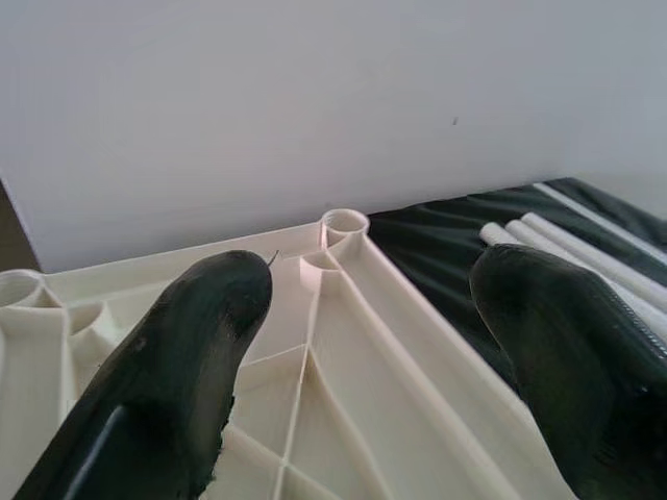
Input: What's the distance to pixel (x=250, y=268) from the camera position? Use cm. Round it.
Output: 9
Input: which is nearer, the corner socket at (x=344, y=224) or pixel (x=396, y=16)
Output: pixel (x=396, y=16)
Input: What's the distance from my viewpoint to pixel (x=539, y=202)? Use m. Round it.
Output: 0.63
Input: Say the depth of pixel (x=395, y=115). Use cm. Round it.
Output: 47
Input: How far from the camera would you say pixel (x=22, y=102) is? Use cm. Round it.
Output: 31
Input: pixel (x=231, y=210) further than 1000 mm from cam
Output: nope
